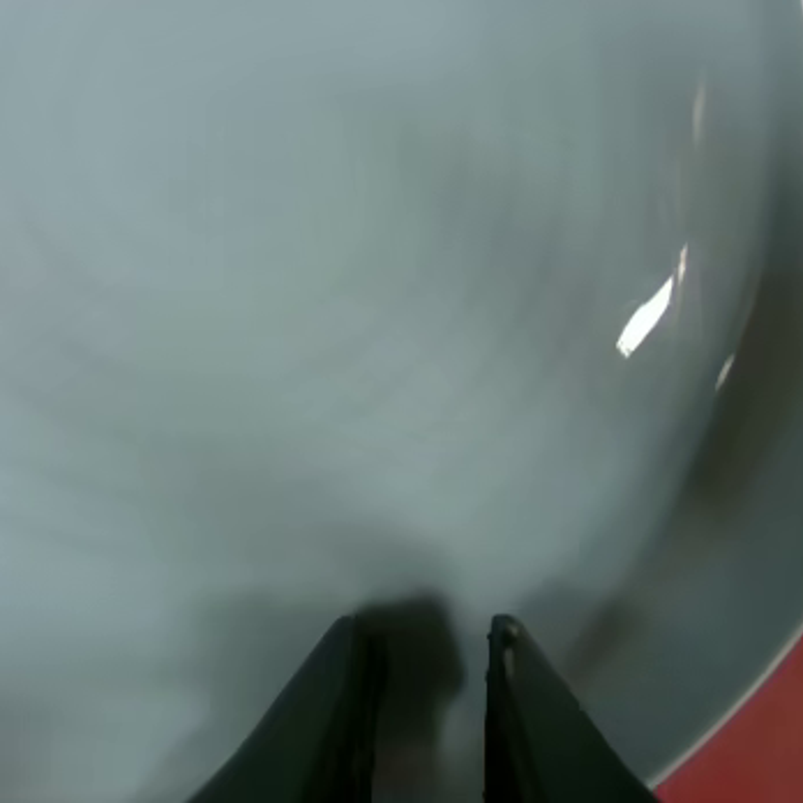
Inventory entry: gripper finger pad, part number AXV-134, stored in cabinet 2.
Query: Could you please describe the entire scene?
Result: A glossy, pale grey-blue surface with a curved rim fills most of the view, and bright reflections appear on its right side. Two dark gripper fingers extend from the bottom edge, with a dark shadow or reflection near them. A red surface is visible beyond the rim in the lower right corner.
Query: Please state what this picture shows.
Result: The picture shows a close view of a smooth, shiny, grey-blue dish-like object with two dark gripper fingers at the bottom edge and a red area in the lower right corner.
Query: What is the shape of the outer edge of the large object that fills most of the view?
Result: The visible part of its outer edge is curved, like an arc of a circle.
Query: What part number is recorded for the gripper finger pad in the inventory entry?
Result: The recorded part number is AXV-134.
Query: Given the gripper's current pointing direction, how far ahead of the fingertips is the light-blue plate at (271, 273)?
Result: About 0.019 metres.
